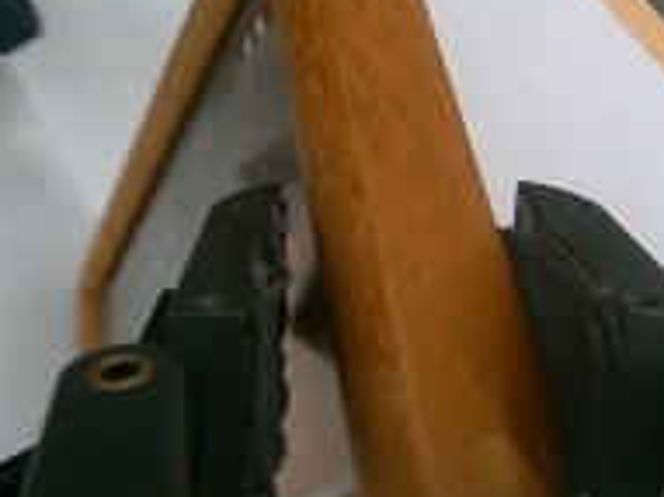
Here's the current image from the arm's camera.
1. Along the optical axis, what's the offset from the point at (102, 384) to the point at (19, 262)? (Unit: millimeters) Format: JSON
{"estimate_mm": 186}
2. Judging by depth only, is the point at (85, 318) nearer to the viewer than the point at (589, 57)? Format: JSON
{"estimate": true}
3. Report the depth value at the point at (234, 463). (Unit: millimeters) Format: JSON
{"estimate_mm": 74}
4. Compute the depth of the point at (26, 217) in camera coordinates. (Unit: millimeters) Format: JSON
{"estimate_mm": 263}
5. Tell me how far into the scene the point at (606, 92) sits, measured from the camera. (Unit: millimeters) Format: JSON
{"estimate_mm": 379}
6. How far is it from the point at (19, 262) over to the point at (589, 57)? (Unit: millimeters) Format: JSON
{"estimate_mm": 294}
